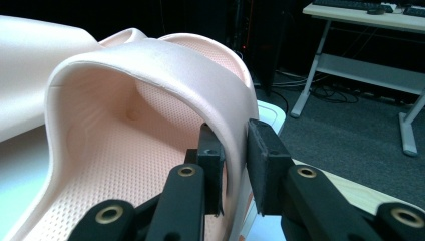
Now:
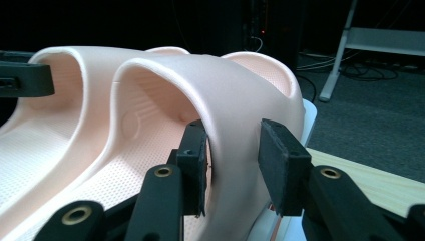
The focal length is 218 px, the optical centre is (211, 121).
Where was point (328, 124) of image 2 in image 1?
[296, 138]
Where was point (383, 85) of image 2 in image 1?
[346, 108]
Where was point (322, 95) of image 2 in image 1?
[293, 112]
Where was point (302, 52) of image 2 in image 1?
[278, 70]
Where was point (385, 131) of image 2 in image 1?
[345, 148]
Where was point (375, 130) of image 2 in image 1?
[336, 146]
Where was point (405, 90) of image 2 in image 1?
[363, 114]
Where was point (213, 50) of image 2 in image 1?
hidden
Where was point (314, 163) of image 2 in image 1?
hidden
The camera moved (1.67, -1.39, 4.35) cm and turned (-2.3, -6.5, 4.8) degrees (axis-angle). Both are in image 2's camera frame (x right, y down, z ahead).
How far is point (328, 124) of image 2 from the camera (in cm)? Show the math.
Match in image 1: (296, 138)
Lens distortion: small
Without the rotation = (296, 138) rotated by (2.3, 6.5, -4.8) degrees = (327, 121)
Shift in y = 121 - 124 = -3 px, too small to triangulate
Estimated depth ≈ 136.1 cm
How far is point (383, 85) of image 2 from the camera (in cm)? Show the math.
Match in image 1: (346, 108)
Lens distortion: small
Without the rotation = (346, 108) rotated by (2.3, 6.5, -4.8) degrees = (382, 84)
Shift in x = 382 - 383 = -1 px, too small to triangulate
Estimated depth ≈ 157.5 cm
